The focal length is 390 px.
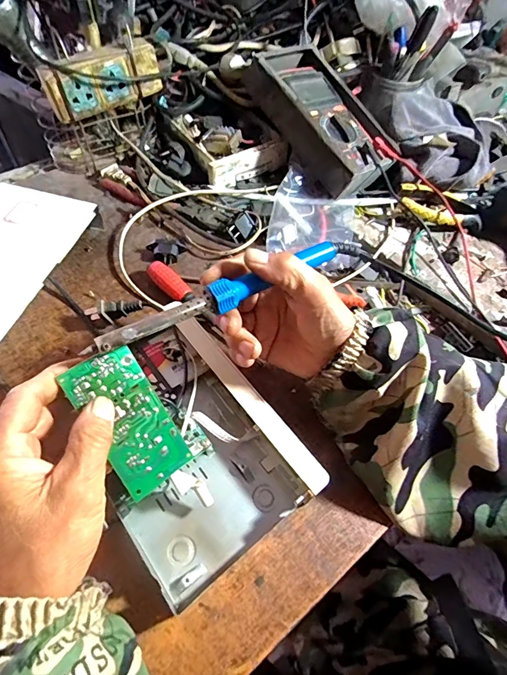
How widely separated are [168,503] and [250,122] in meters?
0.558

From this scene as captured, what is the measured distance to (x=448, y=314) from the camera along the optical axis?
17.85 inches

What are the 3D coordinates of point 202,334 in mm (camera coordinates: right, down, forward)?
(-47, -3, 369)

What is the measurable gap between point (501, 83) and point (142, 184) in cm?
63.9

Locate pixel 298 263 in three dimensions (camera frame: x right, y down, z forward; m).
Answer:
(0.032, -0.053, 0.281)

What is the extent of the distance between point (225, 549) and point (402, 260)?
1.197 ft

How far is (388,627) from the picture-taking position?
0.508 m

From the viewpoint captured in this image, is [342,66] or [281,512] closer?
[281,512]

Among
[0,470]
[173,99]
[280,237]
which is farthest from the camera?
[173,99]

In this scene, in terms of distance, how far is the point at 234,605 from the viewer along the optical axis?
290 mm

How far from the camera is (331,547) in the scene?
1.038 ft

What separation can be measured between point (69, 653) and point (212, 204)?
46.3 cm

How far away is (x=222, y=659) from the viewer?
0.892 ft

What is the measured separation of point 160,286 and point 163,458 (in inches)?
8.31

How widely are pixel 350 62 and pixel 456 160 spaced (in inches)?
10.20

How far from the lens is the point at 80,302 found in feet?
1.396

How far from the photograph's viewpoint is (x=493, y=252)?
49.2cm

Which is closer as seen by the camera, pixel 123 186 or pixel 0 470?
pixel 0 470

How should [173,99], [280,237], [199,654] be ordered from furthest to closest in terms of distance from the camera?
[173,99] > [280,237] > [199,654]

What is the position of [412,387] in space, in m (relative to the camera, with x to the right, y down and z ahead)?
(0.120, 0.038, 0.297)

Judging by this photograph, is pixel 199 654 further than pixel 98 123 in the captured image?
No

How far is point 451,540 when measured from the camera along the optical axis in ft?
1.025

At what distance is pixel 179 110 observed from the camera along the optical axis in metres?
0.576
